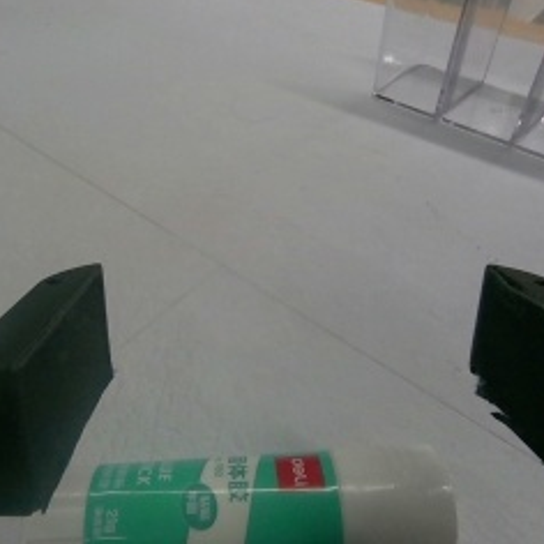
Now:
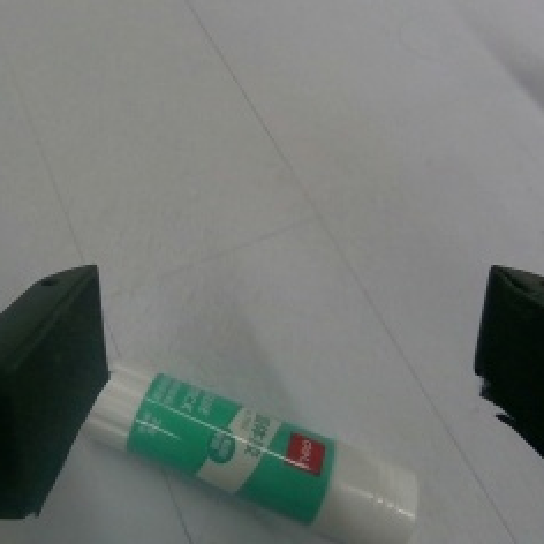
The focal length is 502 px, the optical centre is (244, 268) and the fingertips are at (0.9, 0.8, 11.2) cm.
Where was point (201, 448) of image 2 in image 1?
[178, 520]
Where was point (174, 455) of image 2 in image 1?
[149, 540]
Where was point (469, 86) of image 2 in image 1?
[308, 127]
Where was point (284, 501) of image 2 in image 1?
[298, 533]
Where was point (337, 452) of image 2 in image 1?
[334, 456]
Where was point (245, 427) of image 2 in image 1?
[220, 474]
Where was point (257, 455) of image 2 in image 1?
[245, 498]
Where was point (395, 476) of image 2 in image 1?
[407, 453]
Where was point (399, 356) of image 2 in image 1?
[358, 355]
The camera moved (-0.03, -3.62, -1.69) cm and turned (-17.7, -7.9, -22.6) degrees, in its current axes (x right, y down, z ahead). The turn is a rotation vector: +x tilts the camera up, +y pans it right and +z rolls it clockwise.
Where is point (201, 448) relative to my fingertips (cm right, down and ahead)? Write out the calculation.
Match in image 1: (178, 520)
Lens distortion: small
Corrected for the turn = (178, 520) rotated by (17.7, 7.9, 22.6) degrees = (196, 322)
Shift in y = 322 − 448 = -126 px
Pixels from centre = 322 − 268 = 54 px
Depth = (focal length × move down − pixels from centre × move ahead) / shift = (502 × (-3.62) − 54 × (-1.69)) / (-126) = (-1817.24 − (-91.26)) / (-126) = -1725.98 / (-126) = 13.7 cm
Right of the camera = (x − centre x) × depth / focal length = (201 − 244) × 13.7 / 502 = -1.2 cm
Down from the camera = (y − centre y) × depth / focal length = (448 − 268) × 13.7 / 502 = 4.9 cm
From the fingertips = (right, down, depth) − fingertips = (-1.2, 4.9, 13.7) − (0.9, 0.8, 11.2) = (-2.1, 4.1, 2.5) cm
Is that point where the fingertips would close? no
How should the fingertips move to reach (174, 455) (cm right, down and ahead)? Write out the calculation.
Match in image 1: (149, 540)
Lens distortion: small
Corrected for the turn = (149, 540) rotated by (17.7, 7.9, 22.6) degrees = (167, 326)
Shift in y = 326 − 455 = -129 px
Pixels from centre = 326 − 268 = 58 px
Depth = (focal length × move down − pixels from centre × move ahead) / shift = (502 × (-3.62) − 58 × (-1.69)) / (-129) = (-1817.24 − (-98.02)) / (-129) = -1719.22 / (-129) = 13.3 cm
Right of the camera = (x − centre x) × depth / focal length = (174 − 244) × 13.3 / 502 = -1.9 cm
Down from the camera = (y − centre y) × depth / focal length = (455 − 268) × 13.3 / 502 = 5.0 cm
From the fingertips = (right, down, depth) − fingertips = (-1.9, 5.0, 13.3) − (0.9, 0.8, 11.2) = (-2.8, 4.2, 2.1) cm
Is that point where the fingertips would close? no
